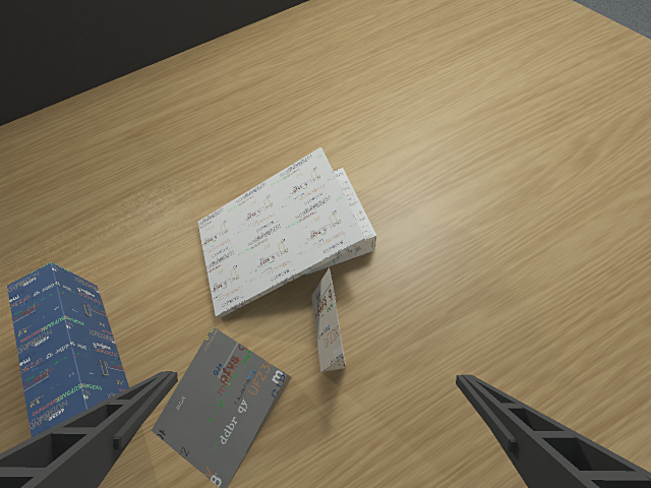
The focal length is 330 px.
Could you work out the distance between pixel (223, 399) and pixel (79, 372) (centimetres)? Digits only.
14.7
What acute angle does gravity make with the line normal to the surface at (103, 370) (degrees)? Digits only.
90
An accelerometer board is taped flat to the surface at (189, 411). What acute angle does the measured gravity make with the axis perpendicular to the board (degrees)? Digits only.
12
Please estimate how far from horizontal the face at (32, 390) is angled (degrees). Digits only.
0
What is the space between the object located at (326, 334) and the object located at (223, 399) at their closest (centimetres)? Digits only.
3.5
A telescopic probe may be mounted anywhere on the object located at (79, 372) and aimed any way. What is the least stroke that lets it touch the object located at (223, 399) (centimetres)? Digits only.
1.6
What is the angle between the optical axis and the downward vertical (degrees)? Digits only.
29
